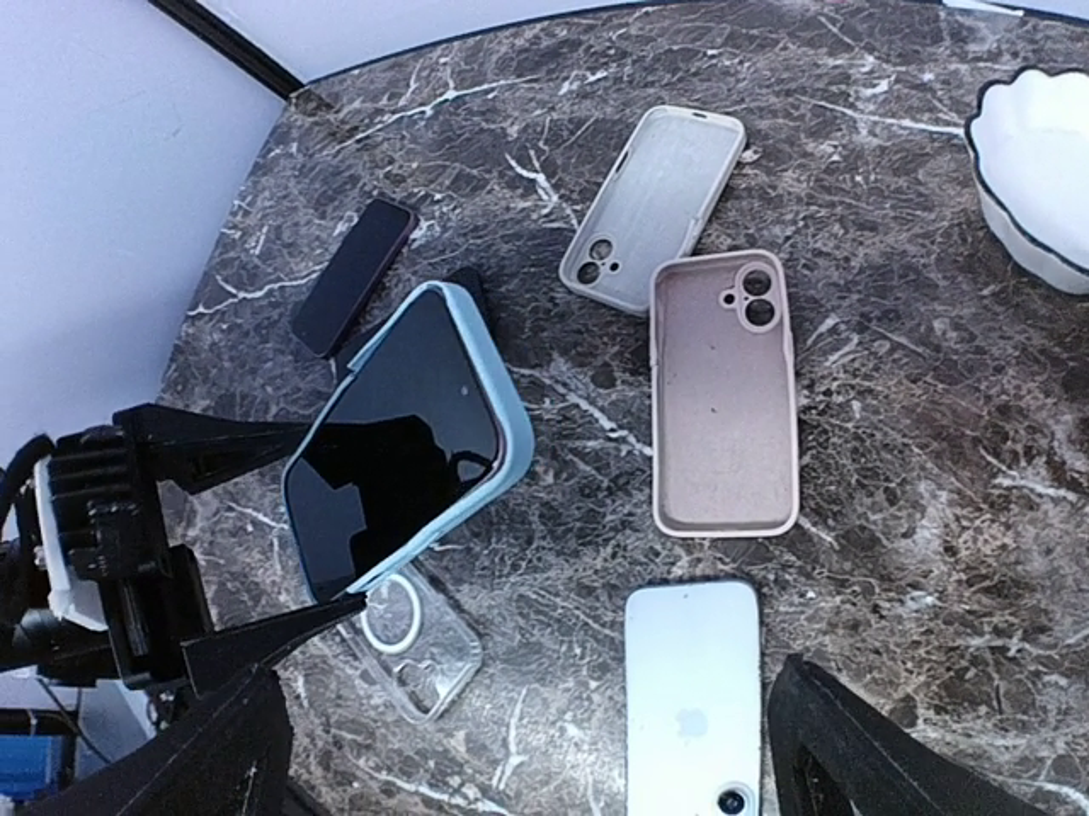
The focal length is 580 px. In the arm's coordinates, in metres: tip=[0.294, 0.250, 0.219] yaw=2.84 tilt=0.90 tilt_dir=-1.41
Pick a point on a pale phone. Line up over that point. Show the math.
Pale phone: pixel (689, 633)
Where the gripper would land: (734, 630)
Gap right in the picture ≈ -0.023 m
Gap up in the picture ≈ -0.001 m
Picture right, in the arm's axes = (cos(yaw), sin(yaw)) = (cos(2.84), sin(2.84)) = (-0.955, 0.297)
Picture up, in the arm's axes = (-sin(yaw), cos(yaw)) = (-0.297, -0.955)
Move = gap right × picture right + gap up × picture up = -0.023 × (-0.955, 0.297) + (-0.001) × (-0.297, -0.955) = (0.022, -0.006) m
Target = tip + move = (0.294, 0.250) + (0.022, -0.006) = (0.316, 0.244) m
Distance to move = √(0.022² + (-0.006)²) = 0.023 m
Lined up before the move (within 0.02 m)? 0.023 ≥ 0.02, so no
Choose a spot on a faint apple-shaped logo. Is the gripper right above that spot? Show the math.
Faint apple-shaped logo: pixel (689, 718)
Where the gripper would land: (734, 630)
Gap right in the picture ≈ -0.023 m
Gap up in the picture ≈ -0.045 m
Picture right, in the arm's axes = (cos(yaw), sin(yaw)) = (cos(2.84), sin(2.84)) = (-0.955, 0.297)
Picture up, in the arm's axes = (-sin(yaw), cos(yaw)) = (-0.297, -0.955)
Move = gap right × picture right + gap up × picture up = -0.023 × (-0.955, 0.297) + (-0.045) × (-0.297, -0.955) = (0.035, 0.036) m
Target = tip + move = (0.294, 0.250) + (0.035, 0.036) = (0.329, 0.286) m
Distance to move = √(0.035² + 0.036²) = 0.050 m
Lined up (within 0.02 m)? 0.050 ≥ 0.02, so no
